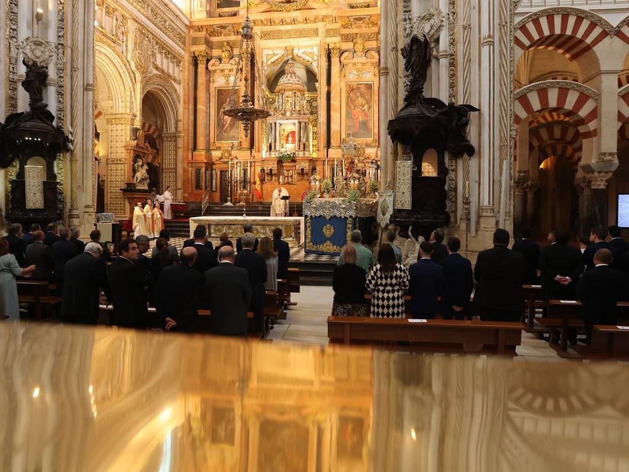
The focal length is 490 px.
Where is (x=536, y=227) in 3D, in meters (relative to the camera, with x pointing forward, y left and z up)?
(15.56, -7.05, 0.29)

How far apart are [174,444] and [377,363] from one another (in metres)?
0.78

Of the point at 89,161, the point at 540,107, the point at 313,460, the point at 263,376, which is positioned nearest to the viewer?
the point at 313,460

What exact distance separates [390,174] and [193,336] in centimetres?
941

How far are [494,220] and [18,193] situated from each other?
34.4 ft

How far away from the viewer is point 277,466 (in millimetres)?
1198

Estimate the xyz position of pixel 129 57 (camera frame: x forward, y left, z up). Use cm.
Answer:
(1706, 660, 640)

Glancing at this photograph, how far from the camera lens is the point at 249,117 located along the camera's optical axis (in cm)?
1594

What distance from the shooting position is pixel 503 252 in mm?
4595

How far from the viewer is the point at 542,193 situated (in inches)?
624

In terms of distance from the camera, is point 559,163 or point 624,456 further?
point 559,163

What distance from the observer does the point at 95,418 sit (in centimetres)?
135

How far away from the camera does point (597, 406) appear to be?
149cm

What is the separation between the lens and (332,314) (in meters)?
4.60

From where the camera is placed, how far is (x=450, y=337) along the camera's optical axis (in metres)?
4.05

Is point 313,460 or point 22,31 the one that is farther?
point 22,31

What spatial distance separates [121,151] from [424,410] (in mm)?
18152

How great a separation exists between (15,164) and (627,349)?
12.1 meters

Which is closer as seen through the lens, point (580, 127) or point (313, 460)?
point (313, 460)

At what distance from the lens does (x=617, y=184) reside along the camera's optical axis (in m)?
14.6

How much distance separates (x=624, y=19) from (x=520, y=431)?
11585 mm

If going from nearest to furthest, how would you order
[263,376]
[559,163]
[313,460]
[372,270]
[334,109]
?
[313,460]
[263,376]
[372,270]
[559,163]
[334,109]

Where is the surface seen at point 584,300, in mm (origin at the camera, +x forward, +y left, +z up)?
(4708, -2572, -613)
